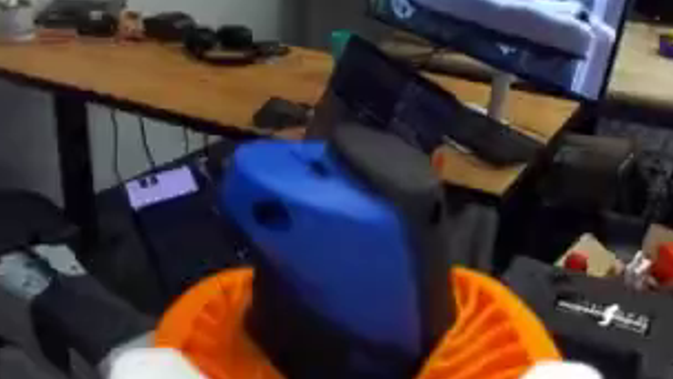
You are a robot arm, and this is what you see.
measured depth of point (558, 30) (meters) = 1.51
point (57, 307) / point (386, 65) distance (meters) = 0.66
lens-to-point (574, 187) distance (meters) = 2.81
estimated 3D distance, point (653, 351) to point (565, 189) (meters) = 2.14
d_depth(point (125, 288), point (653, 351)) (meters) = 1.84
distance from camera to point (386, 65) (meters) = 1.09
